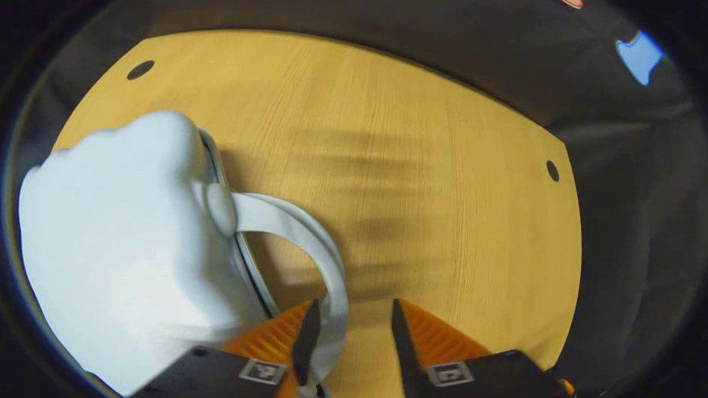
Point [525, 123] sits 38.5 centimeters from the camera.
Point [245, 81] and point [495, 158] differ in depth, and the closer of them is point [245, 81].
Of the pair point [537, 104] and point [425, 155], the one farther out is point [537, 104].
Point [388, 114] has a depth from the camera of 28.8 centimeters.
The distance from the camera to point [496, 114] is 36.0 centimeters.
